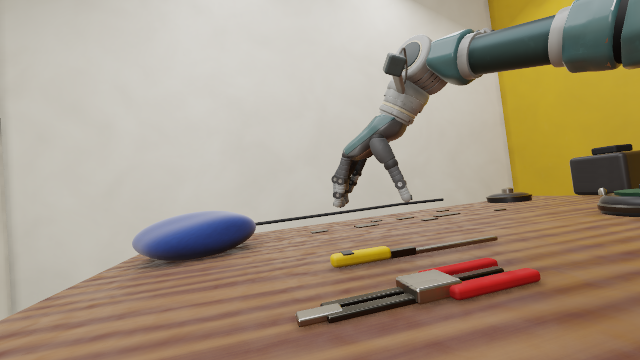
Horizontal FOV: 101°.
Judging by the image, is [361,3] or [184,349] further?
[361,3]

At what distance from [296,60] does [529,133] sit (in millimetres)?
1861

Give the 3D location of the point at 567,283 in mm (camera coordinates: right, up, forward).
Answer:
(283, -118, 301)

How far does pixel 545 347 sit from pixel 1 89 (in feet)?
7.778

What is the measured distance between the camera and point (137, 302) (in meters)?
0.390

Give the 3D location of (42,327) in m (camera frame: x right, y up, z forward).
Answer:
(-0.354, -0.188, 0.336)

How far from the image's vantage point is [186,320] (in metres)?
0.311

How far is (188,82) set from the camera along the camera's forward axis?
1672 mm

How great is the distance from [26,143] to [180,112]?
2.638 feet

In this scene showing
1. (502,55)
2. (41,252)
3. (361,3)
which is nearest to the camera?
(502,55)

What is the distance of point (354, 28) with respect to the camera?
6.451 ft

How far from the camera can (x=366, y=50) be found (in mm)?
1977

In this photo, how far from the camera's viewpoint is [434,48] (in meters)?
0.356

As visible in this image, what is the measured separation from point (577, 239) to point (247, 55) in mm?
1863

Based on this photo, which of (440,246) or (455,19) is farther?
(455,19)

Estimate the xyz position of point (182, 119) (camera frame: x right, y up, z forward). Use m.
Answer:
(-0.861, 0.379, 1.650)

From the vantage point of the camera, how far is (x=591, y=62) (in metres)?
0.240

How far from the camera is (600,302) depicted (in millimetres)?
253

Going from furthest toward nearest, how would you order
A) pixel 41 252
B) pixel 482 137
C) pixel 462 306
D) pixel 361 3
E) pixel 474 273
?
1. pixel 482 137
2. pixel 361 3
3. pixel 41 252
4. pixel 474 273
5. pixel 462 306

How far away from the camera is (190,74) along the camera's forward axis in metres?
1.678

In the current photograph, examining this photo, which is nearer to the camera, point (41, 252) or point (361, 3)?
point (41, 252)

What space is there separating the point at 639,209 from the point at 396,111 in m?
0.644

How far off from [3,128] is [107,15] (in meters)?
0.852
